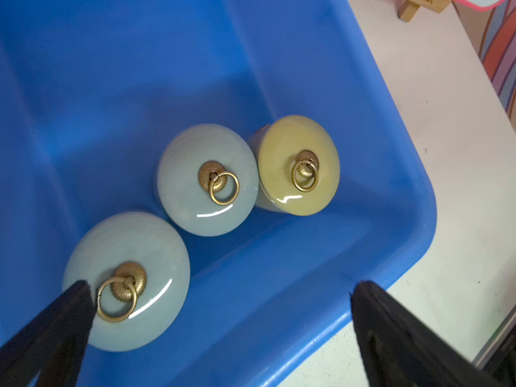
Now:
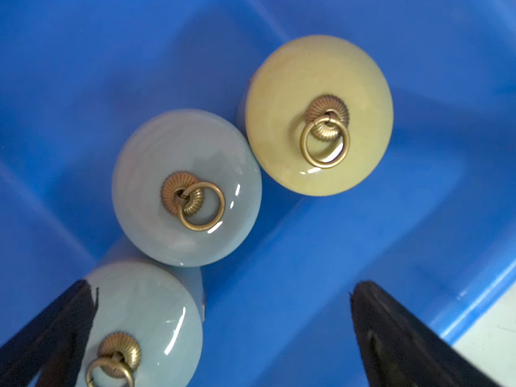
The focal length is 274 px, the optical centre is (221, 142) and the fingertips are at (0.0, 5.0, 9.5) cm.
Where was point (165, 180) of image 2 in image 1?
[204, 163]
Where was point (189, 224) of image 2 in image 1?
[214, 198]
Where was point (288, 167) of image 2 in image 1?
[279, 185]
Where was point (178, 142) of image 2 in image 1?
[217, 143]
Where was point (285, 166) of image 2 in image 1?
[278, 184]
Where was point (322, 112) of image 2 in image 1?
[306, 158]
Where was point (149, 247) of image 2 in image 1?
[175, 207]
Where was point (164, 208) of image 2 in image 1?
[198, 182]
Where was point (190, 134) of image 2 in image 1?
[225, 141]
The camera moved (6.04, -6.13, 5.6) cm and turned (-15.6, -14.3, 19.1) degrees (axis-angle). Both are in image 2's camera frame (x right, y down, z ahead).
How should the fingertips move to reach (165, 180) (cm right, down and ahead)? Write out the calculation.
Same point in image 1: (204, 163)
Lens distortion: small
With the camera's turn undone = (204, 163) rotated by (15.6, 14.3, -19.1) degrees = (268, 81)
Disparity in x = 268 - 165 = 103 px
Pixels from centre = 268 - 221 = 47 px
Depth = (focal length · move right - pixels from centre · move ahead) / disparity = (274 · 6.04 - 47 · 5.6) / 103 = (1654.96 - 263.2) / 103 = 1391.76 / 103 = 13.5 cm
Right of the camera = (x - centre x) · depth / focal length = (165 - 221) · 13.5 / 274 = -2.8 cm
Down from the camera = (y - centre y) · depth / focal length = (180 - 142) · 13.5 / 274 = 1.9 cm
From the fingertips = (right, down, depth) - fingertips = (-2.8, 1.9, 13.5) - (0.0, 5.0, 9.5) = (-2.8, -3.1, 4.0) cm
Between the fingers? no
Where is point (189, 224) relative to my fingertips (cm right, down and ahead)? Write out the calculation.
Same point in image 1: (214, 198)
Lens distortion: small
With the camera's turn undone = (214, 198) rotated by (15.6, 14.3, -19.1) degrees = (289, 112)
Disparity in y = 112 - 224 = -112 px
Pixels from centre = 112 - 142 = -30 px
Depth = (focal length · move down - pixels from centre · move ahead) / disparity = (274 · (-6.13) - (-30) · 5.6) / (-112) = (-1679.62 - (-168)) / (-112) = -1511.62 / (-112) = 13.5 cm
Right of the camera ≈ -1.6 cm
Down from the camera ≈ 3.8 cm
From the fingertips = (right, down, depth) - fingertips = (-1.6, 3.8, 13.5) - (0.0, 5.0, 9.5) = (-1.6, -1.2, 4.0) cm
Between the fingers? no
